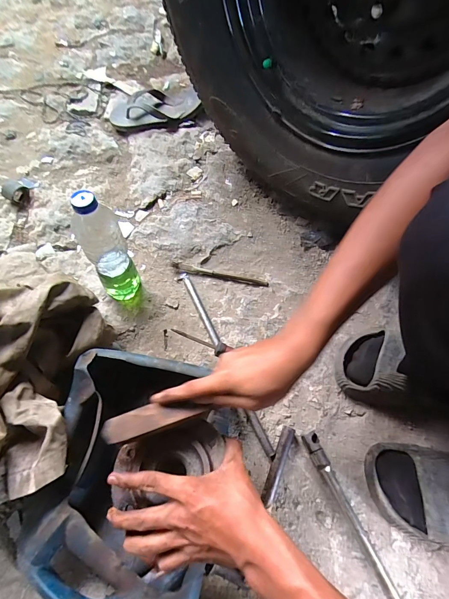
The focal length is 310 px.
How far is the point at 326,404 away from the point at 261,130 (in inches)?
18.94

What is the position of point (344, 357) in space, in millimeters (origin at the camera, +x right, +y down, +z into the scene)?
(193, 94, 506)

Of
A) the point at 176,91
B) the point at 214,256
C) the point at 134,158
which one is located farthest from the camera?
the point at 176,91

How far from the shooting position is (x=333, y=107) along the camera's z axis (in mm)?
491

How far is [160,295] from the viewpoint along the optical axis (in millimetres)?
598

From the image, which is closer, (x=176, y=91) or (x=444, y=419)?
(x=444, y=419)

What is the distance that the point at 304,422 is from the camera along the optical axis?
500mm

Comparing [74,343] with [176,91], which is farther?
[176,91]

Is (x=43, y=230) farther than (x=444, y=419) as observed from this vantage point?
Yes

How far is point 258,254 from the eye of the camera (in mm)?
645

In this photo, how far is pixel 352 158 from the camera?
0.479m

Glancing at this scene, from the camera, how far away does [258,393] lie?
337 mm

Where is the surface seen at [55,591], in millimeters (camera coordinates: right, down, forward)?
(-197, 341, 368)

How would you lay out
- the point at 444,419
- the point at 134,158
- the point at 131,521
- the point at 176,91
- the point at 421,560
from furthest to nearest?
the point at 176,91
the point at 134,158
the point at 444,419
the point at 421,560
the point at 131,521

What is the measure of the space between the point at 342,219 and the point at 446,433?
1.251 ft

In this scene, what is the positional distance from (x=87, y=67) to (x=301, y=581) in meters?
1.163

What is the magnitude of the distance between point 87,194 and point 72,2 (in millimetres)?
1046

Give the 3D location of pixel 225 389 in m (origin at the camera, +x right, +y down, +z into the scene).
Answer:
(0.002, 0.098, 0.346)

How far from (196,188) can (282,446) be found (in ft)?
1.805

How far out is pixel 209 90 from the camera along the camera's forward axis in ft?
1.854

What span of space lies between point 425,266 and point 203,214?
53.3 centimetres

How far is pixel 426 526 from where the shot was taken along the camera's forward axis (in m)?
0.410

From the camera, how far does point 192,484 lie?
0.328 m
